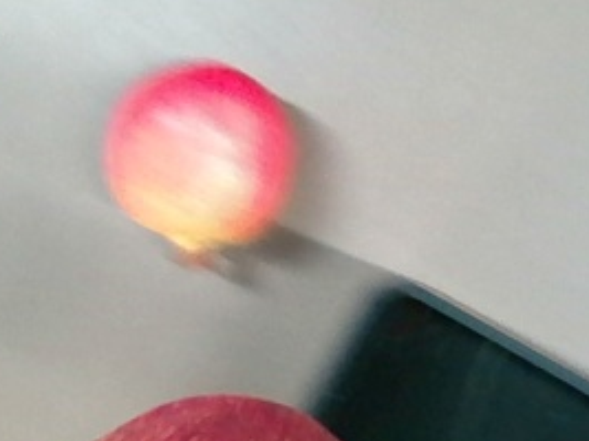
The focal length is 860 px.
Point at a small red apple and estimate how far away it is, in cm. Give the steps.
Location: (201, 151)
Opposite edges: (124, 97), (280, 213)
Size in pixels = √((280 − 124)² + (213 − 97)²) = 194 px
Physical size ≈ 8.0 cm
Distance from the camera = focal length × physical size ÷ size in pixels = 860 × 8.0 ÷ 194 = 35.5 cm
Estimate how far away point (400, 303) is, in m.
0.391
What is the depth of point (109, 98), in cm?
41.3
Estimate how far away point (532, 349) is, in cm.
38.0
